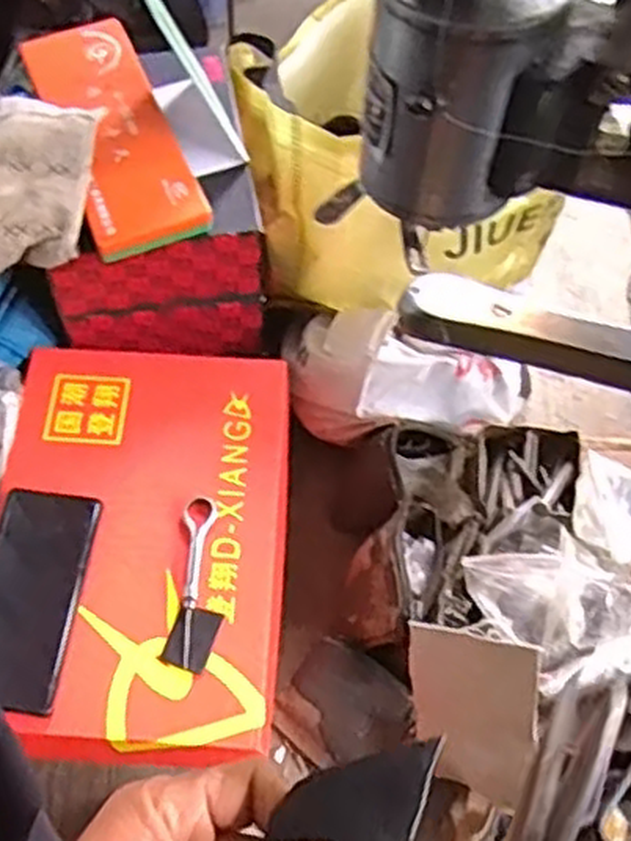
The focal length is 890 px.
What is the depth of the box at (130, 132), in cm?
71.0
